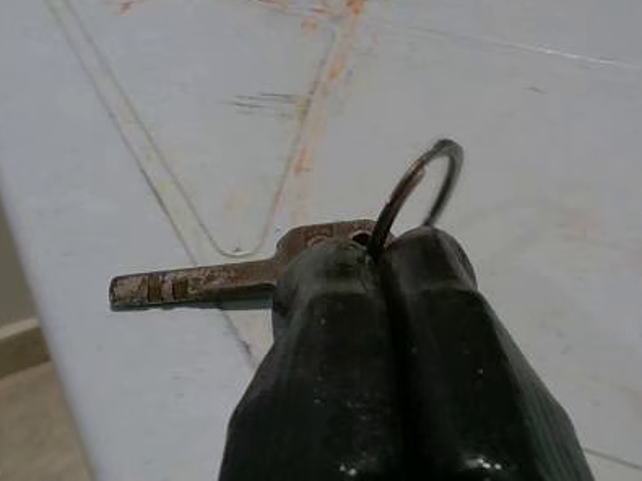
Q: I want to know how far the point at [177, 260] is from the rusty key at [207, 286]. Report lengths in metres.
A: 0.010 m or so.
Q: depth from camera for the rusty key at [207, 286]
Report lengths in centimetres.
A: The rusty key at [207, 286] sits about 11.2 cm away.
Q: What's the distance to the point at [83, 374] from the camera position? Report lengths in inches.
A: I'd estimate 4.0 in.
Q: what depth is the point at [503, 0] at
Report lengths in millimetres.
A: About 190 mm.
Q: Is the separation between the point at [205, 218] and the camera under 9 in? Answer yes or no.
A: yes
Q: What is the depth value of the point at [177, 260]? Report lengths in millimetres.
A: Around 119 mm.
